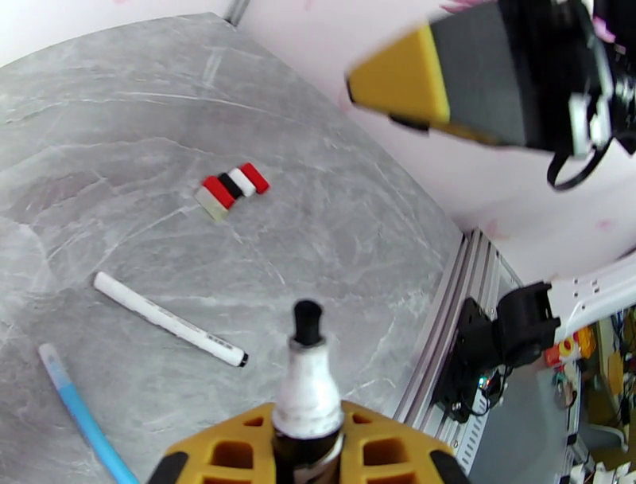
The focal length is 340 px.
Q1. Say which is more distant from the camera: the white-barrelled pen at <305, 382> or the spot at pixel <32, 233>.
A1. spot at pixel <32, 233>

Q2. Say which is more distant from the camera: the spot at pixel <384, 431> or the spot at pixel <249, 313>.
A2. spot at pixel <249, 313>

Q3. Work out how far the spot at pixel <357, 317> is from the camera's viewpoint. Report lengths in mm.
A3. 358

